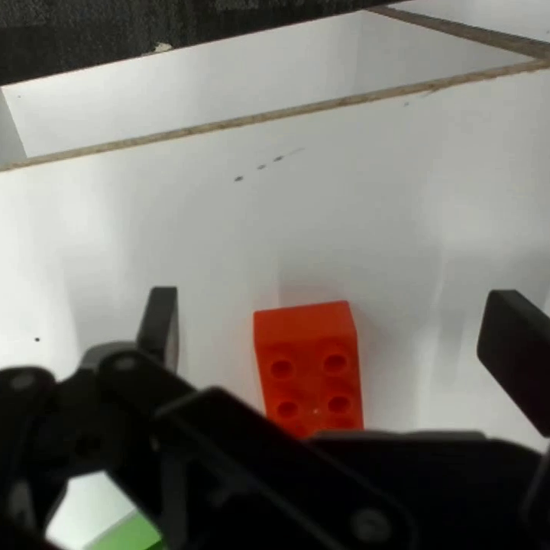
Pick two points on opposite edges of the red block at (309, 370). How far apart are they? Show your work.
Physical span: about 3.2 cm
Edge pixels: (259, 376), (359, 365)
Apparent span = sqrt((359 - 259)^2 + (376 - 365)^2) = 101 px
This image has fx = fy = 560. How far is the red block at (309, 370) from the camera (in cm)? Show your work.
Distance = focal length * physical span / apparent span = 560 * 3.2 / 101 = 17.7 cm
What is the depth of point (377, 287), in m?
0.185
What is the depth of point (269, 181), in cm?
17.2
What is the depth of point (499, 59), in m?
0.222
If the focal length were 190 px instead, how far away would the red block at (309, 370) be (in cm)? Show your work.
Distance = focal length * physical span / apparent span = 190 * 3.2 / 101 = 6.0 cm
